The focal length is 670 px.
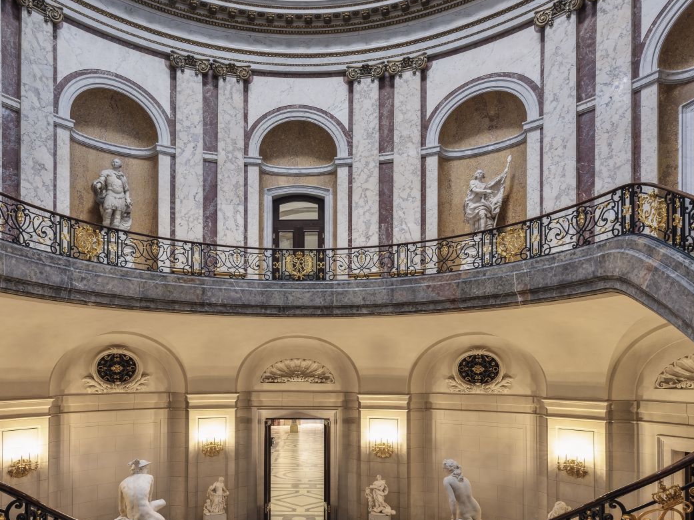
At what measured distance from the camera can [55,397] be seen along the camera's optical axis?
11517 millimetres

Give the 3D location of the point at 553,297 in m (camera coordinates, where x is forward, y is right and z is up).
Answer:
(8.51, 2.54, -0.47)

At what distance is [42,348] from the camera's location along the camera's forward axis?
10.6 meters

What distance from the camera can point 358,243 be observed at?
48.4 feet

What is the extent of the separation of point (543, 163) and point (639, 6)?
3.08 meters

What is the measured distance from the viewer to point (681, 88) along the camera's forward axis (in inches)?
464

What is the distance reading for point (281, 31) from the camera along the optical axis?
50.5 feet

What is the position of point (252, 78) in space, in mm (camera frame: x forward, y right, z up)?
(15198, -2191, 4175)

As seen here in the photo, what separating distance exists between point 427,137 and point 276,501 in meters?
9.17

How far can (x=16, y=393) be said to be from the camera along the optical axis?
10.7 m

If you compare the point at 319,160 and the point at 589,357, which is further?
the point at 319,160

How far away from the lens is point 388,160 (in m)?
14.8

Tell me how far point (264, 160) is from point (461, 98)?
462 centimetres

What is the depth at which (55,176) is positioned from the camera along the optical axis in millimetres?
12592

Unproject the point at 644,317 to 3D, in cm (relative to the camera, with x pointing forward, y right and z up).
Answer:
(941, 402, -79)

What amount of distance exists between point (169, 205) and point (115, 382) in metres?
3.97

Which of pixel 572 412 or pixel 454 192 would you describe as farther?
pixel 454 192

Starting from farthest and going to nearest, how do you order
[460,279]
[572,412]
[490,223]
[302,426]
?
[302,426] > [490,223] > [572,412] > [460,279]

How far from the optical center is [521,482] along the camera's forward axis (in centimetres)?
1228

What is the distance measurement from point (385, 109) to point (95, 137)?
6341 millimetres

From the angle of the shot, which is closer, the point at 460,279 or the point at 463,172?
the point at 460,279

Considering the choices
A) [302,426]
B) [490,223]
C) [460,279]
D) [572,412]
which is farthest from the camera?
[302,426]

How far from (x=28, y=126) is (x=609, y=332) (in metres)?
10.6
